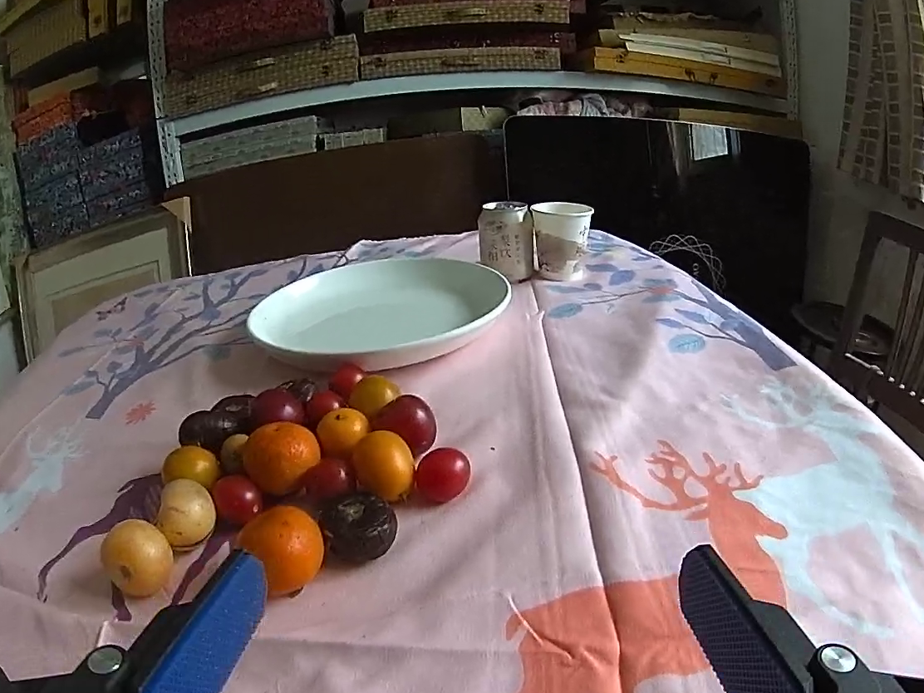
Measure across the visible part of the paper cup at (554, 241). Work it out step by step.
Physical size ≈ 5.9 cm
Endpoints: (535, 241), (586, 241)
Apparent size = 586 - 535 = 51 px
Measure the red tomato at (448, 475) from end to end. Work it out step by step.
Physical size ≈ 3.0 cm
Endpoints: (415, 475), (470, 475)
Apparent size = 470 - 415 = 55 px
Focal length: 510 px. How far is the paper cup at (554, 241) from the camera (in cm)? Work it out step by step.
Depth = focal length * physical size / apparent size = 510 * 5.9 / 51 = 59.0 cm
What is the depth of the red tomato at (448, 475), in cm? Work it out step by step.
Depth = focal length * physical size / apparent size = 510 * 3.0 / 55 = 27.8 cm
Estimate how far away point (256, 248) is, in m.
1.245
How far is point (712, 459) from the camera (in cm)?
29.9
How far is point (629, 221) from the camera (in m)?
1.260
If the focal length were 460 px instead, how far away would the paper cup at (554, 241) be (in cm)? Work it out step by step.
Depth = focal length * physical size / apparent size = 460 * 5.9 / 51 = 53.2 cm
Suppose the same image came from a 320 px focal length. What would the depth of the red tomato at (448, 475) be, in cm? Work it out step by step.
Depth = focal length * physical size / apparent size = 320 * 3.0 / 55 = 17.5 cm
